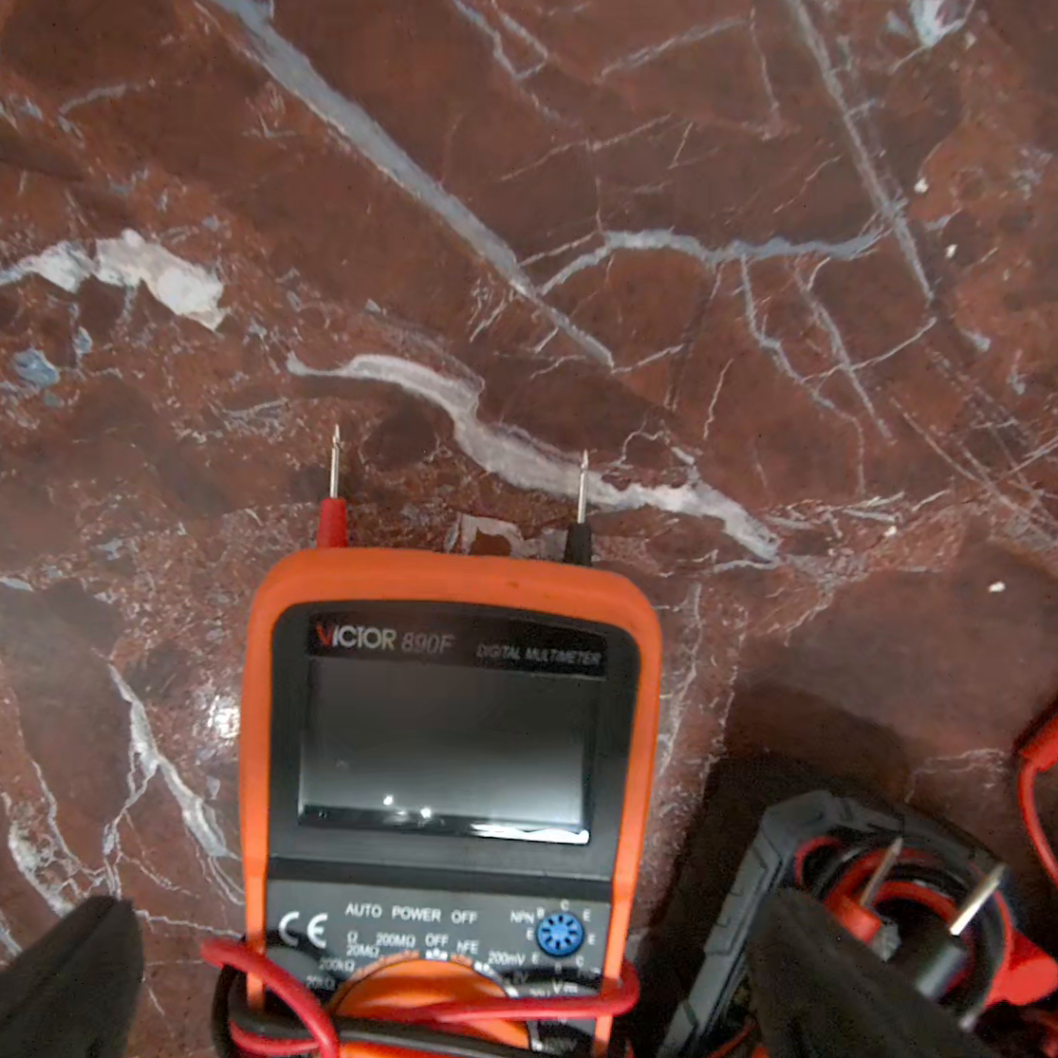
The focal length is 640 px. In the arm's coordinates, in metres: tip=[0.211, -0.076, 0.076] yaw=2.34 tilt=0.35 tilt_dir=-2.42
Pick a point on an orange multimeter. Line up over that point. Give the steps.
Orange multimeter: pixel (450, 685)
Spot straight below the gripper: (440, 821)
Gap right in the image ≈ 0.002 m
Gap up in the image ≈ 0.025 m
Image right, in the arm's axes = (cos(yaw), sin(yaw)) = (cos(2.34), sin(2.34)) = (-0.696, 0.718)
Image up, in the arm's axes = (-sin(yaw), cos(yaw)) = (-0.718, -0.696)
Move = gap right · image right + gap up · image up = 0.002 · (-0.696, 0.718) + 0.025 · (-0.718, -0.696) = (-0.019, -0.016) m
Target = tip + move = (0.211, -0.076) + (-0.019, -0.016) = (0.192, -0.092) m
Distance to move = √((-0.019)² + (-0.016)²) = 0.025 m
Lined up before moving (within 0.02 m)? 0.025 ≥ 0.02, so no
